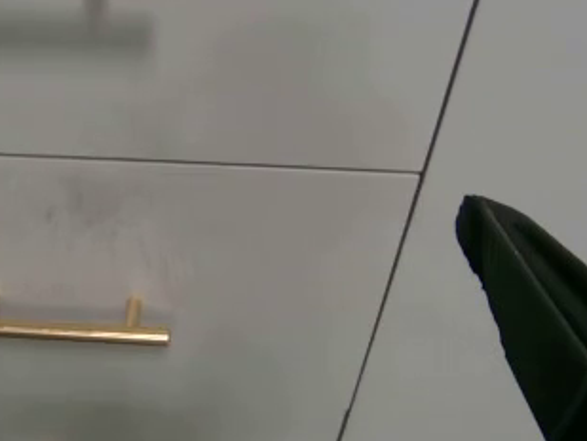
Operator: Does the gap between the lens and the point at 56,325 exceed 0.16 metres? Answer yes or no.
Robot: yes
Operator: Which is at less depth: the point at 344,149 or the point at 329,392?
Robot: the point at 344,149
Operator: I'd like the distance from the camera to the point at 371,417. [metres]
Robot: 0.451 metres
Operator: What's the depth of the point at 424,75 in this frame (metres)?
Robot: 0.265 metres
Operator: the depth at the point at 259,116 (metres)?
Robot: 0.271 metres
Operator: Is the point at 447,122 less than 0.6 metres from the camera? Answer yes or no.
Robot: yes
